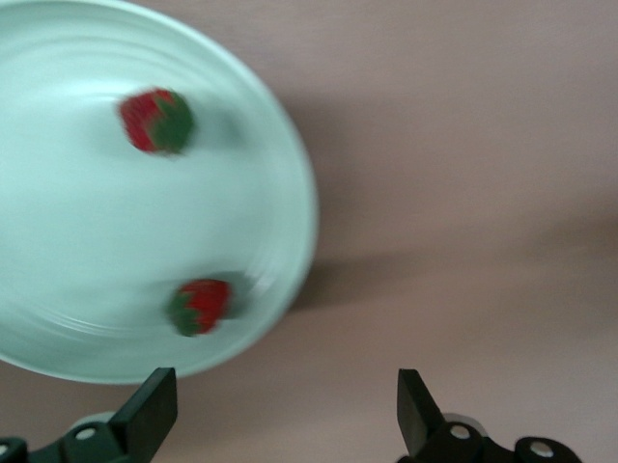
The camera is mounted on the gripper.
For the fingertips to be even with the strawberry located at (157, 118), the arm must advance 1.2 centimeters.
Relative to the jaws, the side-to-side position of the plate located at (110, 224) is 9.9 centimeters to the left.
Ignoring sideways offset, the plate is ahead of the fingertips along the tool axis by 4.3 centimeters.
To line up with the strawberry located at (157, 118), the gripper must shift left.
